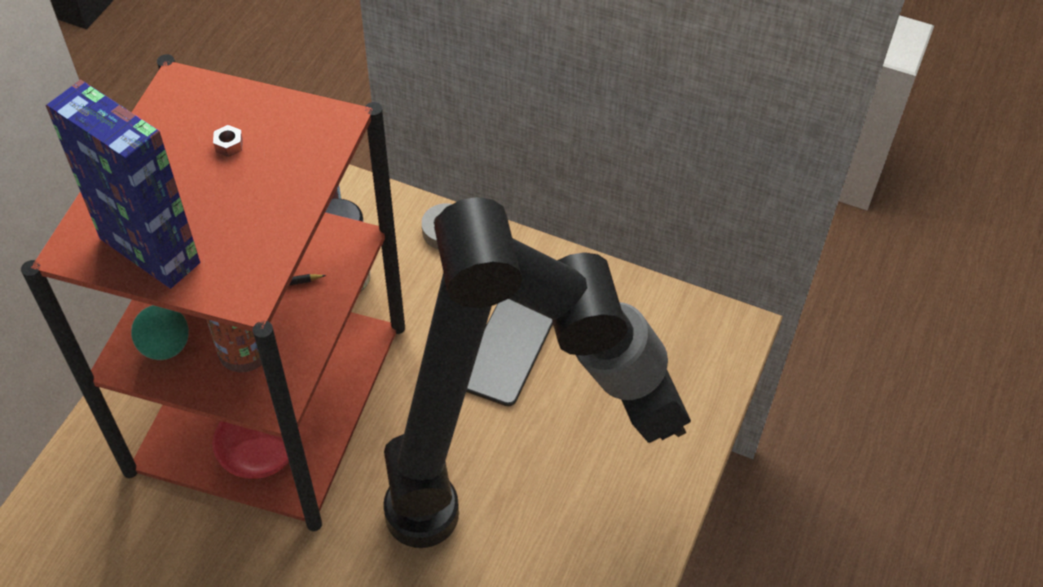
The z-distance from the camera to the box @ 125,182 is 3 feet.
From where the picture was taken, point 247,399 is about 4 feet away.
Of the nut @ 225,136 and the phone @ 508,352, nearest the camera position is the nut.
